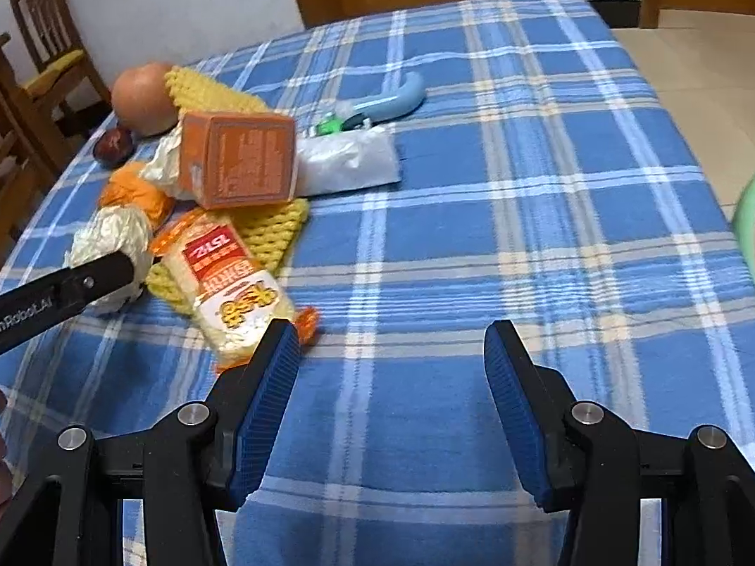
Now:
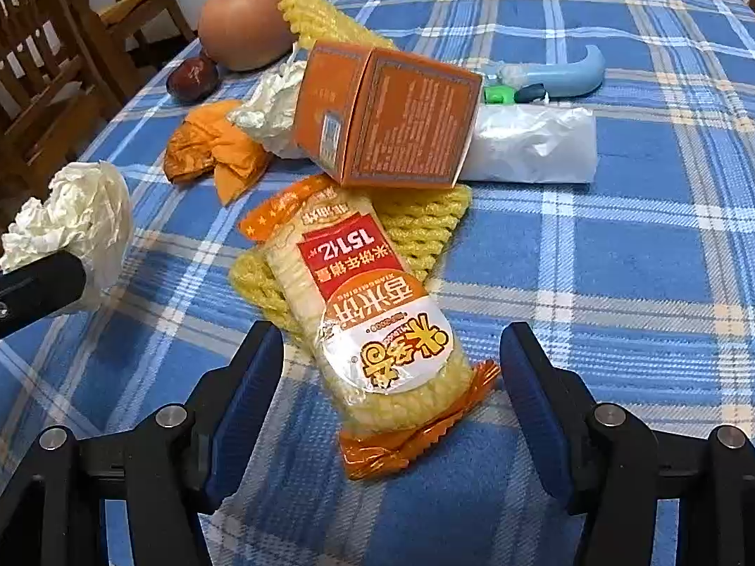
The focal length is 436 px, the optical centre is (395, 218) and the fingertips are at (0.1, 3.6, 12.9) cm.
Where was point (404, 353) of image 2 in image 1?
[247, 305]
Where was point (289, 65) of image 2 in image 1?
[177, 130]
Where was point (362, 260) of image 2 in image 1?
[221, 253]
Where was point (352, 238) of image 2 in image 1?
[215, 241]
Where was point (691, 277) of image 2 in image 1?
[480, 236]
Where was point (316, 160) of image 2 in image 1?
[194, 196]
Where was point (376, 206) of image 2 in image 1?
[236, 221]
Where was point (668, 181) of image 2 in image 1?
[469, 168]
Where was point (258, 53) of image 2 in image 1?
[161, 120]
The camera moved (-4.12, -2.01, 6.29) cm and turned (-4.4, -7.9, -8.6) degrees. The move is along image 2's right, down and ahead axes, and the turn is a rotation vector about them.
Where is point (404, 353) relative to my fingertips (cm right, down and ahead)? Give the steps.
In image 1: (247, 305)
Lens distortion: small
With the camera's turn undone = (247, 305) rotated by (4.4, 7.9, 8.6) degrees = (304, 251)
Disparity in y = 251 - 353 = -102 px
Pixels from centre = 251 - 218 = 33 px
Depth = (focal length * move down - pixels from centre * move ahead) / disparity = (436 * (-2.01) - 33 * 6.29) / (-102) = (-876.36 - 207.57) / (-102) = -1083.93 / (-102) = 10.6 cm
Right of the camera = (x - centre x) * depth / focal length = (404 - 395) * 10.6 / 436 = 0.2 cm
Down from the camera = (y - centre y) * depth / focal length = (353 - 218) * 10.6 / 436 = 3.3 cm
Offset = (right, down, depth) - fingertips = (0.2, 3.3, 10.6) - (0.1, 3.6, 12.9) = (0.1, -0.3, -2.3) cm
Between the fingers? yes
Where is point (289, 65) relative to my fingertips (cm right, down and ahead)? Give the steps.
In image 1: (177, 130)
Lens distortion: too large to triangulate
Depth: about 19.7 cm
Right of the camera: about -5.1 cm
Down from the camera: about -7.3 cm
Offset = (right, down, depth) - fingertips = (-5.1, -7.3, 19.7) - (0.1, 3.6, 12.9) = (-5.2, -10.9, 6.8) cm
Between the fingers? no
